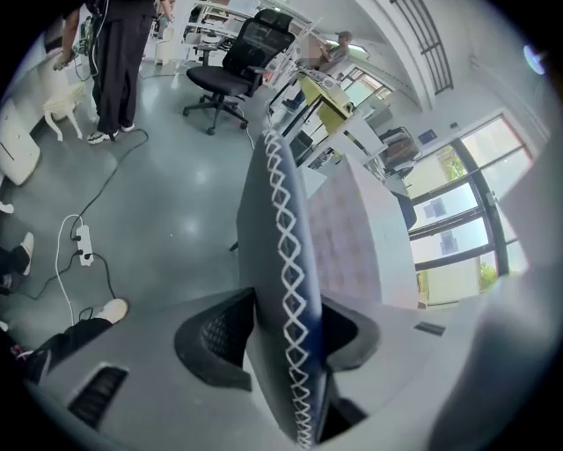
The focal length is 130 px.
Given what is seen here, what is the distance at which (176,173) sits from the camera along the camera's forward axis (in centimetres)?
75.2

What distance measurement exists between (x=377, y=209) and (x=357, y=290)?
0.252 m

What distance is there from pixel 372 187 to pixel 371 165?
259.1 centimetres

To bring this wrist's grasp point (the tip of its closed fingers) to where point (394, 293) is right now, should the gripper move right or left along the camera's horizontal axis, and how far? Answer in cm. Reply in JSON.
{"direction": "right", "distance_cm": 31.8}

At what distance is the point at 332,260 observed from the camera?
37.6 cm

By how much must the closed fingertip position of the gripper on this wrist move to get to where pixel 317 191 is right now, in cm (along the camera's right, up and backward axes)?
(11.8, 17.1, -34.1)

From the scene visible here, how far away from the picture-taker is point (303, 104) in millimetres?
2302

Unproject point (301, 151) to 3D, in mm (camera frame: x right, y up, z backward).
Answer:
(202, 738, -1235)

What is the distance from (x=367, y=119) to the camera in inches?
107.37

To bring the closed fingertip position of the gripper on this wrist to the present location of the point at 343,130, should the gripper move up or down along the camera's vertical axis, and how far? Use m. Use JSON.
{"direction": "up", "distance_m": 0.526}

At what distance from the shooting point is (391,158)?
2.402 meters

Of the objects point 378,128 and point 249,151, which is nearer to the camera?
point 249,151

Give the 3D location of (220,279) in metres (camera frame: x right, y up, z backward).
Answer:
(-0.368, -0.331, -0.728)

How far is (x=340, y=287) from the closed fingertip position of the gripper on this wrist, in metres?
0.305

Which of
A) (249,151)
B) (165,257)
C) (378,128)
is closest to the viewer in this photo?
(165,257)

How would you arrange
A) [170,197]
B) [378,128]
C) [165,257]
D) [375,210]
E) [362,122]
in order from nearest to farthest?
[375,210]
[362,122]
[165,257]
[170,197]
[378,128]

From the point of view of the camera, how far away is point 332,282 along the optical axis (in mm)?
362

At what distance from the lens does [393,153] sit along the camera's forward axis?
7.701 feet

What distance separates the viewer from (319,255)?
0.417m

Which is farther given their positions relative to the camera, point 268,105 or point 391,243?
point 268,105

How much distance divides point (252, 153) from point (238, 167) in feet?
0.808

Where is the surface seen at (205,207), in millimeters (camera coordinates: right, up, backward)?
(-503, 116, -808)

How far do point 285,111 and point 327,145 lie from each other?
191.0 cm

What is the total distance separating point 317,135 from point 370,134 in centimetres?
189.4

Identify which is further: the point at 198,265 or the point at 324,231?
the point at 198,265

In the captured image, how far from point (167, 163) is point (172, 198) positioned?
303 millimetres

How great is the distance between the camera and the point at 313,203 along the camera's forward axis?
0.461 m
